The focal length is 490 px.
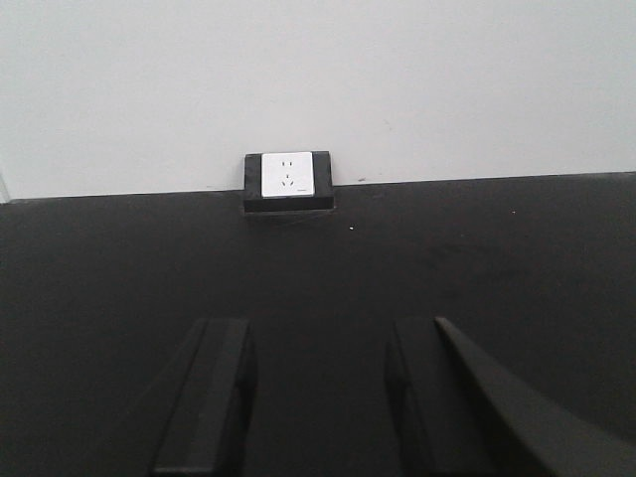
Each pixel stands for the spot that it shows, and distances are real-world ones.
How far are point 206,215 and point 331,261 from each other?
0.246 m

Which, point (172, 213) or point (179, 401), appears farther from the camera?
point (172, 213)

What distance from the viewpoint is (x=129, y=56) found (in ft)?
2.480

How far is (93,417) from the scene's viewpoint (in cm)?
46.6

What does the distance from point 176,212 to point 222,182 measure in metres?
0.101

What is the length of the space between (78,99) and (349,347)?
586 mm

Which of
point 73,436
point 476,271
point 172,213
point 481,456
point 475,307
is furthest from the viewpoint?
point 172,213

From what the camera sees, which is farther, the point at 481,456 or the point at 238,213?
the point at 238,213

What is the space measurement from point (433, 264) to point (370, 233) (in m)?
0.115

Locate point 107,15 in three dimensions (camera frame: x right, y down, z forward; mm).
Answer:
(-305, -303, 726)

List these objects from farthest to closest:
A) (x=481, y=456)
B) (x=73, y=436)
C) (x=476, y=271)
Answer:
1. (x=476, y=271)
2. (x=73, y=436)
3. (x=481, y=456)

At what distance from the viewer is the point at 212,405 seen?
8.6 cm

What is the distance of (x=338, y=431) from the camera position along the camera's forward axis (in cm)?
44.3

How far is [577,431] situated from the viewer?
0.072 meters

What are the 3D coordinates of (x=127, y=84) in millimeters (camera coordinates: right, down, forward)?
(-296, -216, 777)

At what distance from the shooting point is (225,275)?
65.3 centimetres

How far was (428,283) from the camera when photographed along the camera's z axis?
24.48 inches

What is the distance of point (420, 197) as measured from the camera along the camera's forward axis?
2.700 feet

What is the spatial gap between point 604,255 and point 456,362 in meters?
0.666

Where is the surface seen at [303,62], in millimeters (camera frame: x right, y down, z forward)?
(-20, -250, 768)

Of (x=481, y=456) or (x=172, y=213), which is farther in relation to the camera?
(x=172, y=213)

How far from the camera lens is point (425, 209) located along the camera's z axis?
2.579 ft

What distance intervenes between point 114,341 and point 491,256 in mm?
483
